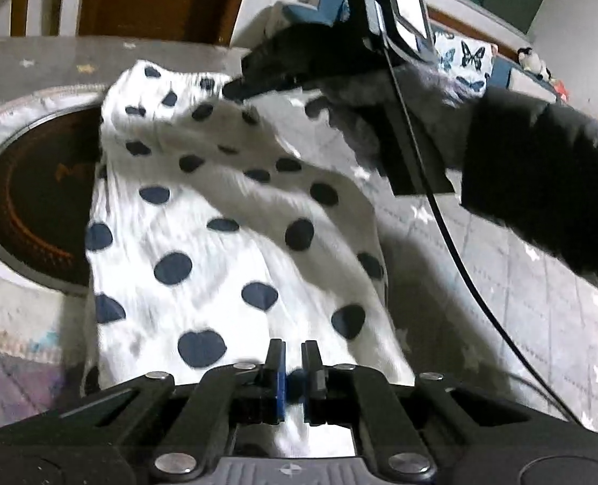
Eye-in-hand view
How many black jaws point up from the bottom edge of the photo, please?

There are two black jaws at the bottom edge.

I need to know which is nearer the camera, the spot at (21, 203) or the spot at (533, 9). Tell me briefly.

Going with the spot at (21, 203).

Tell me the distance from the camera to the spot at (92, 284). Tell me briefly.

7.3 inches.

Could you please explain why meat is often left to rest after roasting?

Resting lets the juices settle, so the meat loses less of them when it is carved.

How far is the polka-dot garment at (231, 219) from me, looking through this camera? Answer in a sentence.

It's roughly 9.9 inches from the lens.

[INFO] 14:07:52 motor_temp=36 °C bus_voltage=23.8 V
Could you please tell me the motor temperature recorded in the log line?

36 °C

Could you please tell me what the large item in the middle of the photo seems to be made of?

Thin woven fabric

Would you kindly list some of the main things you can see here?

Polka-dot garment, star-patterned bedding, butterfly cushion, gloved hand, black cable

